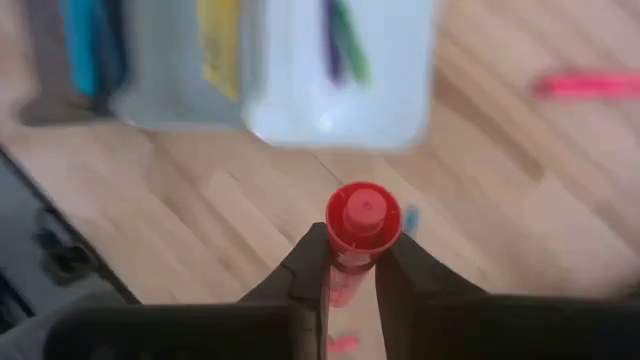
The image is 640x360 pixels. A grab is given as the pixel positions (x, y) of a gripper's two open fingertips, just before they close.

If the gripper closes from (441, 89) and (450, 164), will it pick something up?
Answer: No

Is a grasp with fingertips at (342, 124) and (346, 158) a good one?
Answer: Yes

